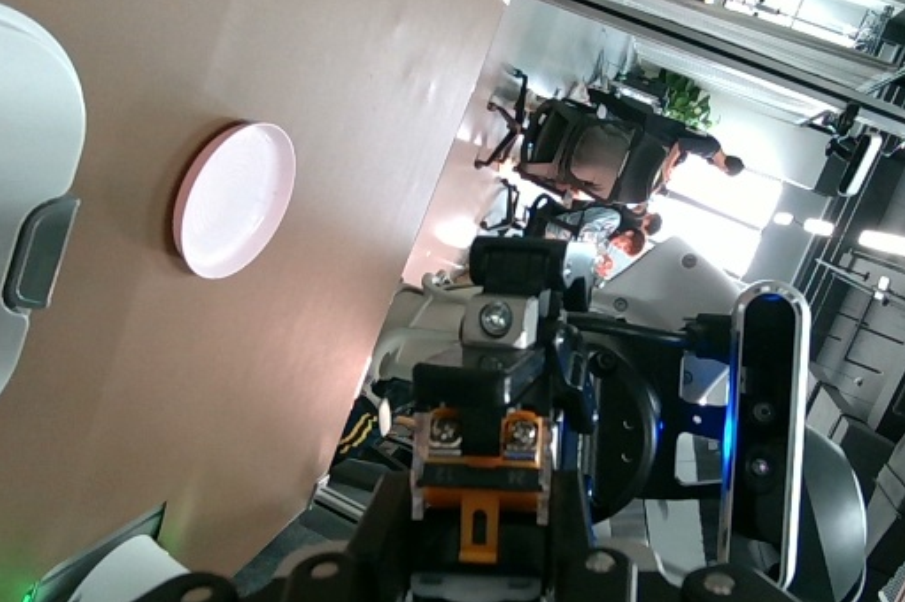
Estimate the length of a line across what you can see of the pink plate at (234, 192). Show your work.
Physical size ≈ 18.4 cm
Opposite edges: (196, 271), (270, 124)
Size in the image = √((270 − 196)² + (271 − 124)²) = 165 px
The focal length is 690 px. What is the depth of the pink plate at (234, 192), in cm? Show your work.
Distance from the camera = focal length × physical size / size in the image = 690 × 18.4 / 165 = 76.9 cm
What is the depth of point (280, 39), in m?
0.759
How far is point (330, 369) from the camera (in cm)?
131.9
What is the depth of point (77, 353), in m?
0.646
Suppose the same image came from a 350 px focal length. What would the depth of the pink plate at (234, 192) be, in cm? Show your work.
Distance from the camera = focal length × physical size / size in the image = 350 × 18.4 / 165 = 39.0 cm
